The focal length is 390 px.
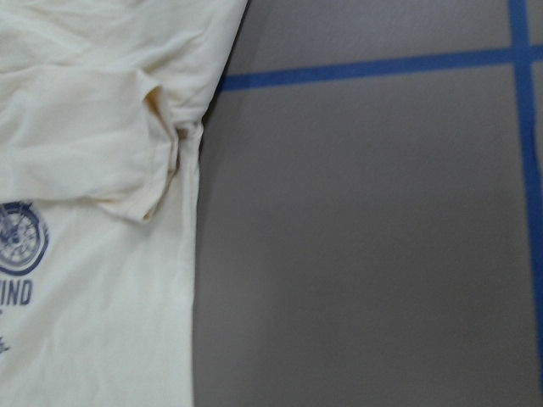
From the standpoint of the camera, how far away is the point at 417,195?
232 millimetres

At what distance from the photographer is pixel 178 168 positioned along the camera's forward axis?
0.247 m

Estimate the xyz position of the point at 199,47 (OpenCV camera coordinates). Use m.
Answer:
(-0.045, -0.097, 0.244)

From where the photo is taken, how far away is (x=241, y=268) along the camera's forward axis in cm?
24.7

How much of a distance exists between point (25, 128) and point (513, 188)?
31.0 centimetres

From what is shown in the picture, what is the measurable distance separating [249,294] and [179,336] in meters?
0.052

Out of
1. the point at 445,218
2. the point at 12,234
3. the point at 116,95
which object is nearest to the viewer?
the point at 445,218

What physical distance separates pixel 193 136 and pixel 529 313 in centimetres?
22.0

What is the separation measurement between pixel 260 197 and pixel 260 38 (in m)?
0.101

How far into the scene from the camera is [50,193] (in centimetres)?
26.1

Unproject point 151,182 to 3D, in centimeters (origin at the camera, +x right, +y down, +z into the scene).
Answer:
(-7.6, -1.2, 24.7)

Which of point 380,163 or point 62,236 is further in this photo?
point 62,236

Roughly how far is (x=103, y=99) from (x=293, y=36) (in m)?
0.128

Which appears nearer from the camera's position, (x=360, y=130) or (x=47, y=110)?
(x=360, y=130)

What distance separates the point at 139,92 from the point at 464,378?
258 millimetres

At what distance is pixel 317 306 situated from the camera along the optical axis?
0.238 m

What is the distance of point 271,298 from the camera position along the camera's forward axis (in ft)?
0.797

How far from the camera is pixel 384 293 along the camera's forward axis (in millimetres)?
233

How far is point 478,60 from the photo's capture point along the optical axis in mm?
230

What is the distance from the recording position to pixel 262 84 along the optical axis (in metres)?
0.248

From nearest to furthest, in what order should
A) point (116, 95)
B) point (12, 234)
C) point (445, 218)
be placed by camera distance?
1. point (445, 218)
2. point (116, 95)
3. point (12, 234)

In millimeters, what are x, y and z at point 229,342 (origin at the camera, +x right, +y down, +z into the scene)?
(-27, 88, 246)

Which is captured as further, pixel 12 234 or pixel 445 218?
pixel 12 234
